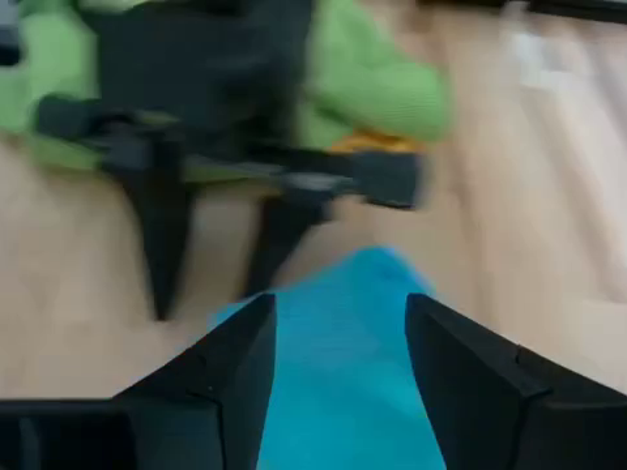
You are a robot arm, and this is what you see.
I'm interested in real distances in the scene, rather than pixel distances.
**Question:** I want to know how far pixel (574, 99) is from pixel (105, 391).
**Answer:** The distance of pixel (574, 99) from pixel (105, 391) is about 39.6 centimeters.

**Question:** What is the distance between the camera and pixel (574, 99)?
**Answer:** Pixel (574, 99) is at a depth of 35.2 centimeters.

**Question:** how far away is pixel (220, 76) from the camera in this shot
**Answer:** Pixel (220, 76) appears at a camera distance of 13.1 centimeters.

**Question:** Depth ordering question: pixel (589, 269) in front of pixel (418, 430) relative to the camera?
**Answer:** No

